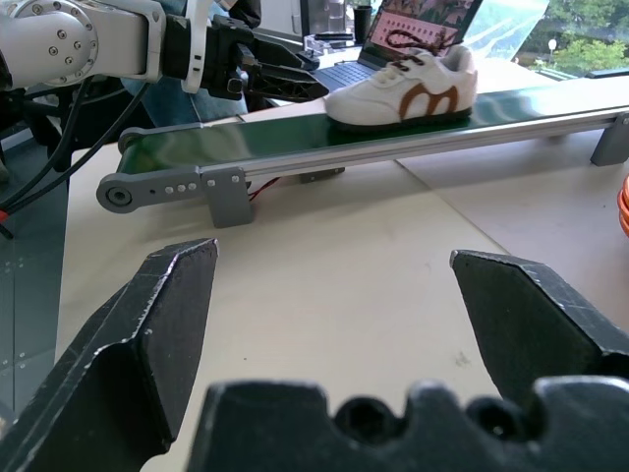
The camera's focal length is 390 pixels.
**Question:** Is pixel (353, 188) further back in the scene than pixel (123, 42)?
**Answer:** yes

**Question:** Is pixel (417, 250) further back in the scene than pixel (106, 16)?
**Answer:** yes

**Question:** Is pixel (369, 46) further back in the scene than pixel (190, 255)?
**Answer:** yes

